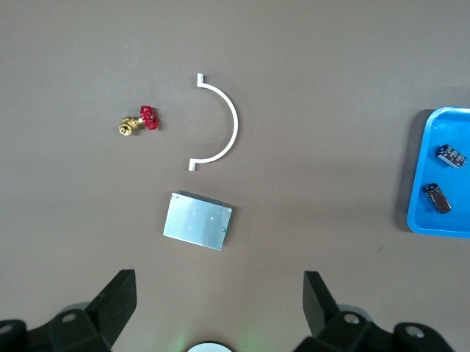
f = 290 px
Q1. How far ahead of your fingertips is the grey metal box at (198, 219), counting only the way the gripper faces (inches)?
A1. 17.0 in

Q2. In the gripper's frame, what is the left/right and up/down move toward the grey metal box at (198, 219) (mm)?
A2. 72 mm to the left / 62 mm down

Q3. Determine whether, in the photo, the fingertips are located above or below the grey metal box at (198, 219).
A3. below

